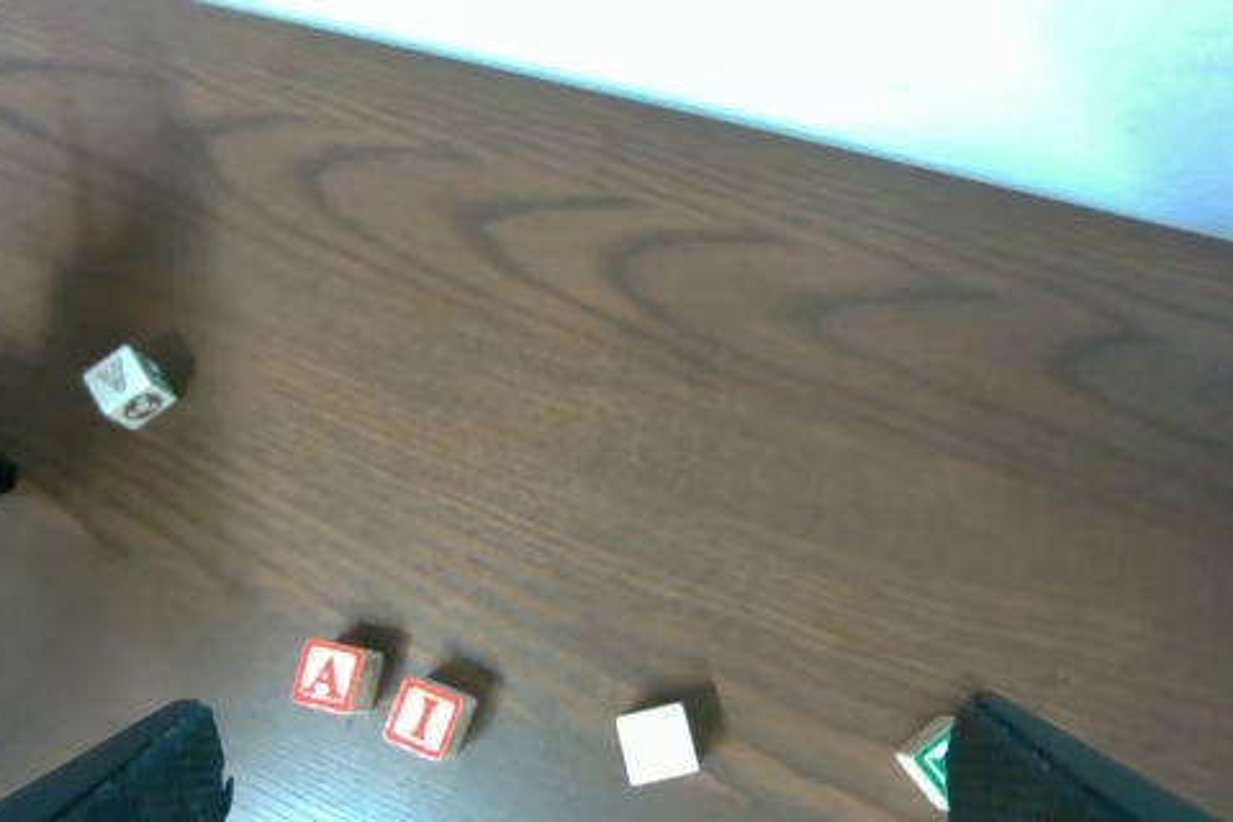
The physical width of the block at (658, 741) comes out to 3.2 cm.
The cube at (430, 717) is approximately 3.6 cm in width.
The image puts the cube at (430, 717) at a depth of 38.4 cm.
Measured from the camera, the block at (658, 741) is 36.9 cm away.
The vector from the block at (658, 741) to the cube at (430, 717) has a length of 10.5 cm.
